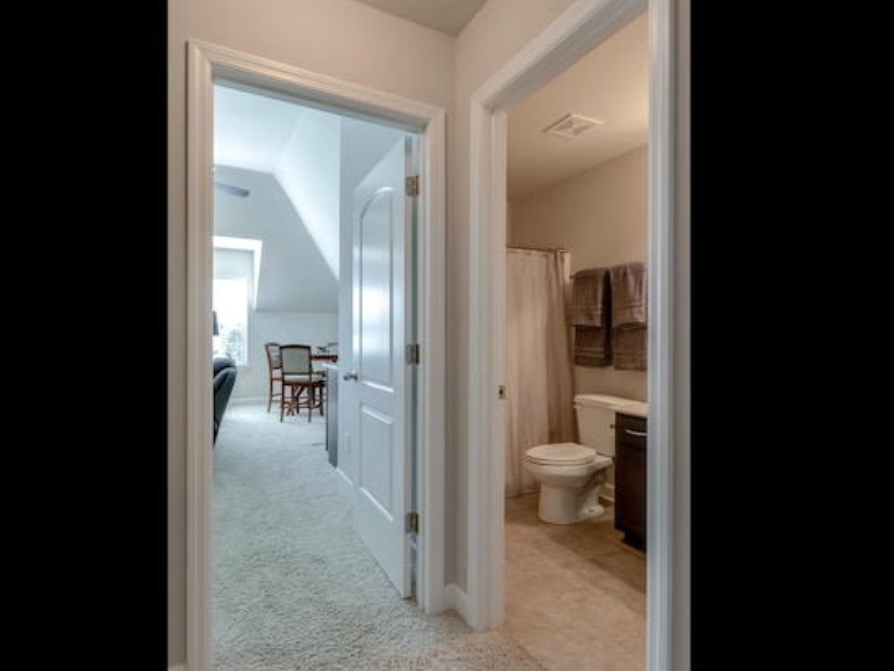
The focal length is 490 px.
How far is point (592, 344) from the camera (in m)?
3.25
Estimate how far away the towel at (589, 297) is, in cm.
317.2
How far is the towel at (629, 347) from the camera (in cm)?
296.7
